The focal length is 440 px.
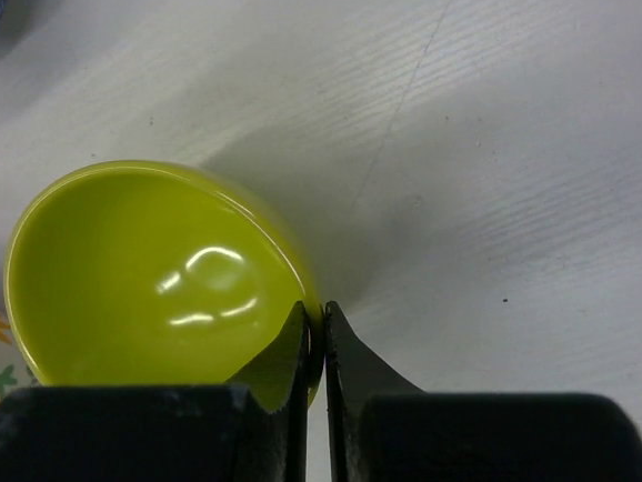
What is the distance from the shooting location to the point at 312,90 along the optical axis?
16.7 centimetres

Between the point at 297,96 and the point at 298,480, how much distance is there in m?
0.141

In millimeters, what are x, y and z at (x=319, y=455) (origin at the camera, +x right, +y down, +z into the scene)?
(-1, 106, 212)

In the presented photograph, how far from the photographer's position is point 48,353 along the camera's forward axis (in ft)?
0.537

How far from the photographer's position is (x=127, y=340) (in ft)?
0.601

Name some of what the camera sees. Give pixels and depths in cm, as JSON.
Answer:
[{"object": "matt white table", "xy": [537, 147], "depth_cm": 15.3}]

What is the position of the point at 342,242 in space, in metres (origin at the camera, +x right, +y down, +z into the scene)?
(0.009, 0.001, 0.180)

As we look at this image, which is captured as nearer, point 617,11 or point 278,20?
point 617,11

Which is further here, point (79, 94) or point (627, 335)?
point (79, 94)

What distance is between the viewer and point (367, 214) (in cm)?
17.5

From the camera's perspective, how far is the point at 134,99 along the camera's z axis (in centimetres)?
18.6

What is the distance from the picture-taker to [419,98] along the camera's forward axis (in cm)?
15.8

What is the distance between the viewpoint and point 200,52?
0.174 metres

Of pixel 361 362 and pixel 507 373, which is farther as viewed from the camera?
pixel 507 373

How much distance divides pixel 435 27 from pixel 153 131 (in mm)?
120

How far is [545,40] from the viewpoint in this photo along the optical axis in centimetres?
14.4

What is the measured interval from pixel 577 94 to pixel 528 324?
0.086 metres

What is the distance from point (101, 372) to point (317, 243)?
0.333 feet
